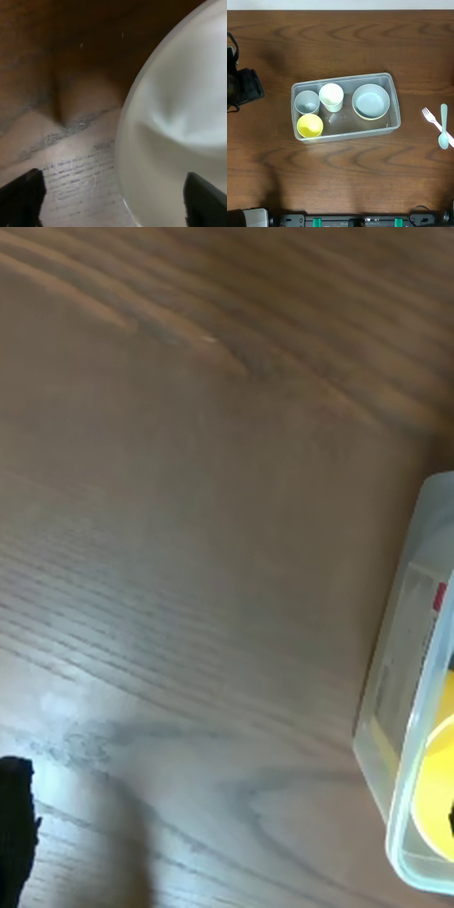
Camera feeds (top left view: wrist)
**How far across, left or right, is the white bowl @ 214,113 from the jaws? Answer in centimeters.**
5.8 right

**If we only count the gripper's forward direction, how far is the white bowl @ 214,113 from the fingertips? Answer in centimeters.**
3.2

